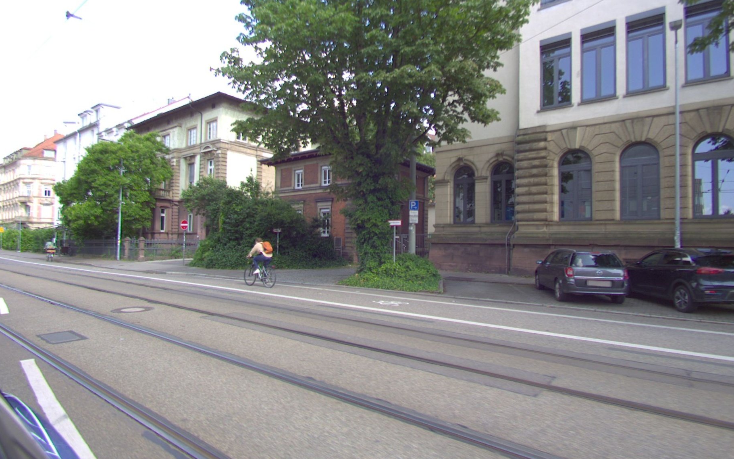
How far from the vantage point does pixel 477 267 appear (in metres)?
19.8

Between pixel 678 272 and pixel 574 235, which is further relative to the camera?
pixel 574 235

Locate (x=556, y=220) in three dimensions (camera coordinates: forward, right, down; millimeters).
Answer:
(17271, 8065, -395)

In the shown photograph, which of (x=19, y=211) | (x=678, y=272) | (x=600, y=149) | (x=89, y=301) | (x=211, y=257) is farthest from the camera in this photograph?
(x=19, y=211)

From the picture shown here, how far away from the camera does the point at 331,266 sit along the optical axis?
22.9m

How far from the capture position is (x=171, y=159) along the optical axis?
37414mm

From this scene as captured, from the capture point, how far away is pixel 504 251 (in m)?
19.0

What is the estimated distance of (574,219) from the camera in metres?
19.1

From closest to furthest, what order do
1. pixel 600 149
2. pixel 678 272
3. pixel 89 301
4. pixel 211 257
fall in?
pixel 89 301 < pixel 678 272 < pixel 600 149 < pixel 211 257

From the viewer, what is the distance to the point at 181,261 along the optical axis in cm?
2928

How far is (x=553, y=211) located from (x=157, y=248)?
28.2 m

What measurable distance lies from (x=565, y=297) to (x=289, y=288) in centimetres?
866

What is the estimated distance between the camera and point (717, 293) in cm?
934

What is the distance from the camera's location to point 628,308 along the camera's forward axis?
34.8 feet

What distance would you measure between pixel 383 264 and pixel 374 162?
376 cm

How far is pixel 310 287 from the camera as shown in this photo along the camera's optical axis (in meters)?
15.0

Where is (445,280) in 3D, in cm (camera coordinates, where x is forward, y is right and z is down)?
(1704, 330, 211)

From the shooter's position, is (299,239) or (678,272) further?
(299,239)

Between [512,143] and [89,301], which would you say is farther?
[512,143]

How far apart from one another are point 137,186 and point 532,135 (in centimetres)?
2836

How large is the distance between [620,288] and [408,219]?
848cm

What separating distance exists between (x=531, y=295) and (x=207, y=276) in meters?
14.1

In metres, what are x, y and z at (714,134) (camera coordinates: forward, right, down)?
(14.47, 12.35, -3.26)
